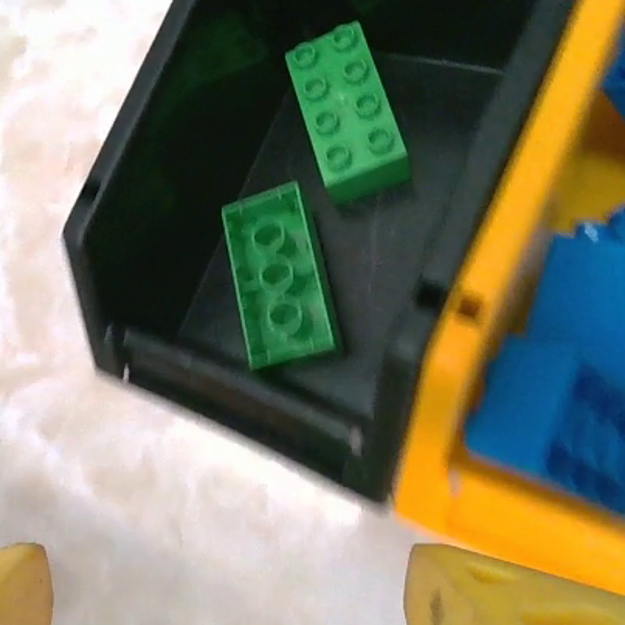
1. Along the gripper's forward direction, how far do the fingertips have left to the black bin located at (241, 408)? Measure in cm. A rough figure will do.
approximately 11 centimeters
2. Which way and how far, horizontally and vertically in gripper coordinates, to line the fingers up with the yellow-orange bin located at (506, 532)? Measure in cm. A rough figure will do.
right: 8 centimeters / down: 4 centimeters
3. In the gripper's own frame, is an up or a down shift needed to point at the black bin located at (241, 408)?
down
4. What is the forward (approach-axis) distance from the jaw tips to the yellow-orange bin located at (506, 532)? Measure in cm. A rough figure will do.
approximately 6 centimeters
